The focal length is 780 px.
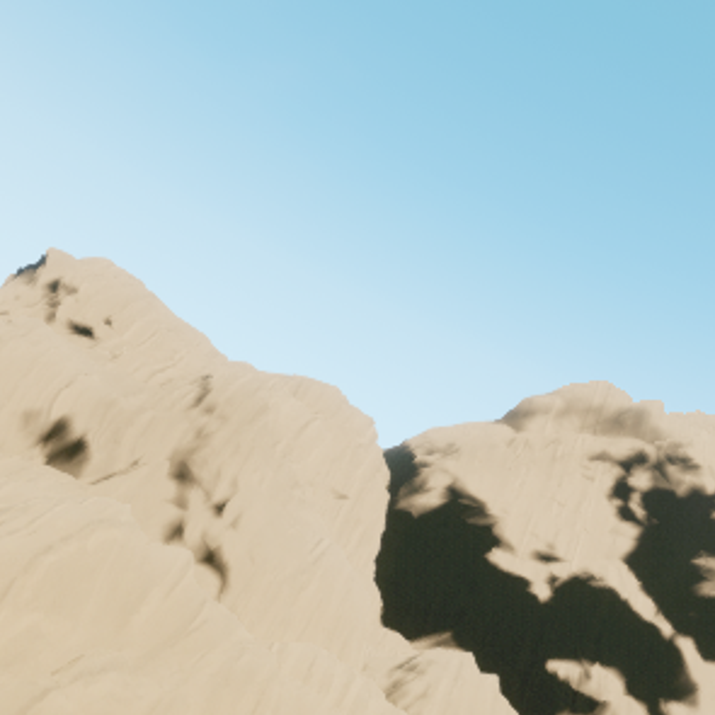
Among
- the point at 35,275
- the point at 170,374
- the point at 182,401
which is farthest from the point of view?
the point at 35,275

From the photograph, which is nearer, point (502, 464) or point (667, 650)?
point (667, 650)

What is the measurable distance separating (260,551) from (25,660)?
1943 centimetres

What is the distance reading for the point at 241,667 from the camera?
90.5 feet

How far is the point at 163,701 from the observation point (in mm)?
24346

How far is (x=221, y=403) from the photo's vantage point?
152 ft

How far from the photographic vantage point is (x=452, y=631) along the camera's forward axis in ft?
187

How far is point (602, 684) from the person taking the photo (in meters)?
51.1

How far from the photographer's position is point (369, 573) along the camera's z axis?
55.6 m

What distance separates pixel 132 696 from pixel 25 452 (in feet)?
69.2

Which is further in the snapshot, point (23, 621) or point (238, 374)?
point (238, 374)

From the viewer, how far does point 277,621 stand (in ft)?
127

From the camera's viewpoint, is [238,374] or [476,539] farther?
[476,539]

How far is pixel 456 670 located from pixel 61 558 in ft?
92.2

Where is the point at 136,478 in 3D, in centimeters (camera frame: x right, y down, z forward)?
(-1052, 597, 4205)

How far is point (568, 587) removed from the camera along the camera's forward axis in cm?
5598

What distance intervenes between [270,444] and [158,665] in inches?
948

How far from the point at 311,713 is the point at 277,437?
73.3 ft

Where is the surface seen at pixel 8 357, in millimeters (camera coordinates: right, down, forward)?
(-16100, -142, 40672)

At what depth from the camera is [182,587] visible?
28638mm

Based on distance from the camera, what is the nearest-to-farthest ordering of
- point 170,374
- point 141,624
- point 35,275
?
point 141,624, point 170,374, point 35,275

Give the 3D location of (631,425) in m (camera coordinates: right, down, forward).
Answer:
(25.49, 6.34, 68.64)

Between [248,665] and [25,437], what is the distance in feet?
62.5
